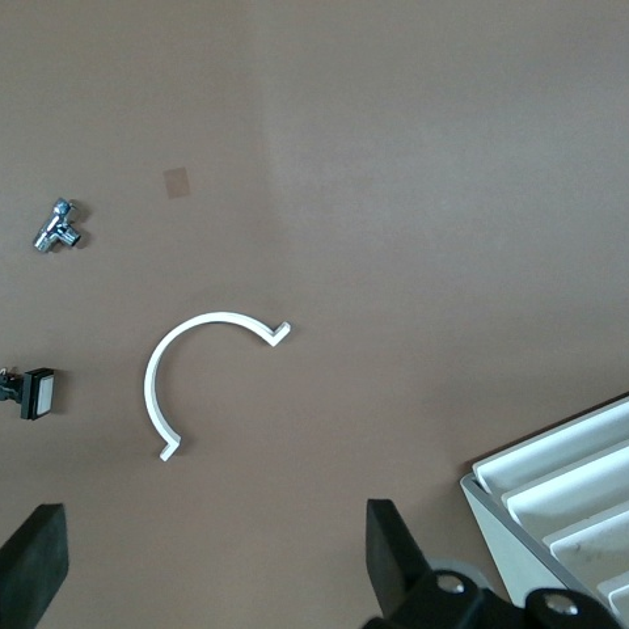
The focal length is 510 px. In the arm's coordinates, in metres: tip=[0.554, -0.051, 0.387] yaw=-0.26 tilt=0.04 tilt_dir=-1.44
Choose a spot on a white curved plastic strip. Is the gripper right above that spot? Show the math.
White curved plastic strip: at (274, 337)
Spot straight below the gripper: (236, 333)
Error right in the image ≈ 0.040 m
Error up in the image ≈ -0.003 m
Image right, in the arm's axes = (cos(yaw), sin(yaw)) = (cos(-0.26), sin(-0.26)) = (0.966, -0.257)
Image up, in the arm's axes = (-sin(yaw), cos(yaw)) = (0.257, 0.966)
Move = error right × image right + error up × image up = 0.040 × (0.966, -0.257) + (-0.003) × (0.257, 0.966) = (0.038, -0.013) m
Target = tip + move = (0.554, -0.051) + (0.038, -0.013) = (0.592, -0.064) m
Length of the move = √(0.038² + (-0.013)²) = 0.040 m
Lined up (within 0.02 m)? 0.040 ≥ 0.02, so no
